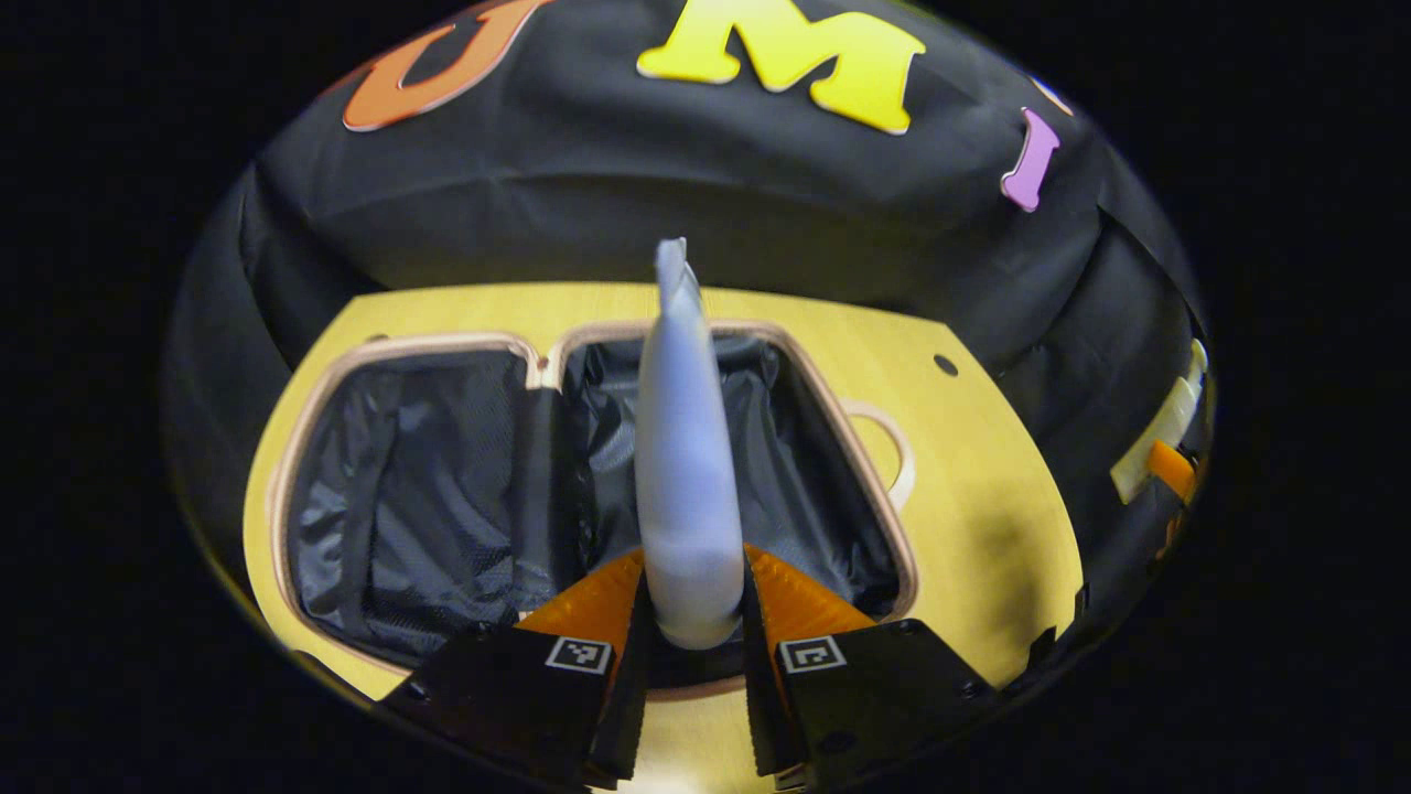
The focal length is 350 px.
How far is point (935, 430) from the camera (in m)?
0.374
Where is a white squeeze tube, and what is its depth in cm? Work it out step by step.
Location: (686, 442)
Edges: (634, 451), (729, 439)
Size in pixels = √((729 − 634)² + (451 − 439)²) = 96 px
Physical size ≈ 2.9 cm
Depth = focal length × physical size / size in pixels = 350 × 2.9 / 96 = 10.6 cm
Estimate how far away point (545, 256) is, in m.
0.378
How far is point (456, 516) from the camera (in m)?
0.166
